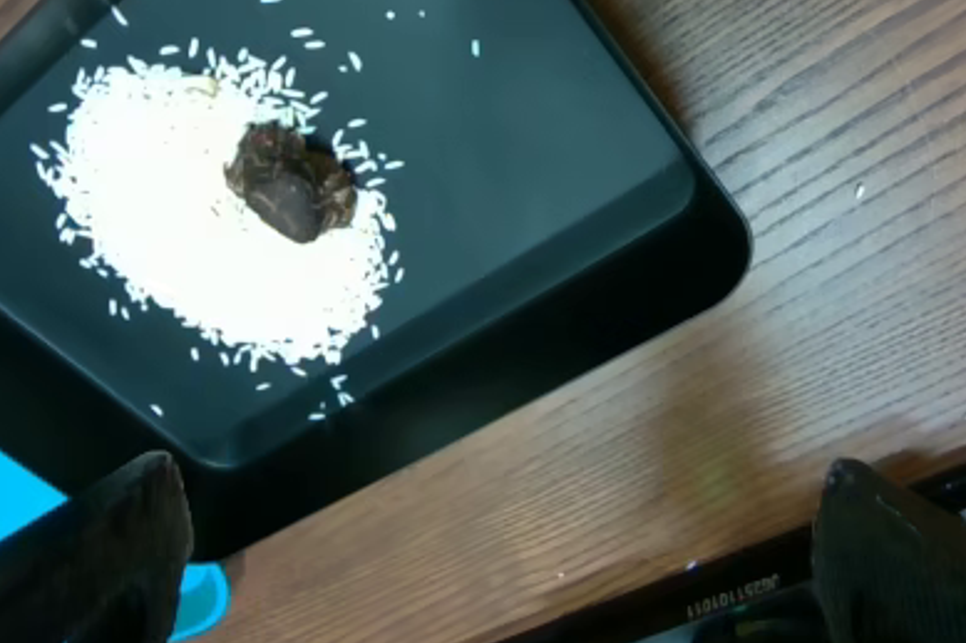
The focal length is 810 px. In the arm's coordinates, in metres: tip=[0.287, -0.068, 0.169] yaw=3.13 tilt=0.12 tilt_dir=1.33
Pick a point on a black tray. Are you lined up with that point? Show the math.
Black tray: at (572, 242)
Going straight down, the gripper lands at: (516, 19)
Offset right in the image: about 0.021 m
Offset up in the image: about -0.081 m
Image right, in the arm's axes = (cos(yaw), sin(yaw)) = (cos(3.13), sin(3.13)) = (-1.000, 0.012)
Image up, in the arm's axes = (-sin(yaw), cos(yaw)) = (-0.012, -1.000)
Move = offset right * image right + offset up * image up = 0.021 * (-1.000, 0.012) + (-0.081) * (-0.012, -1.000) = (-0.020, 0.081) m
Goal = tip + move = (0.287, -0.068) + (-0.020, 0.081) = (0.267, 0.013) m
Distance to move = sqrt((-0.020)^2 + 0.081^2) = 0.083 m
Lined up (within 0.02 m)? 0.083 >= 0.02, so no
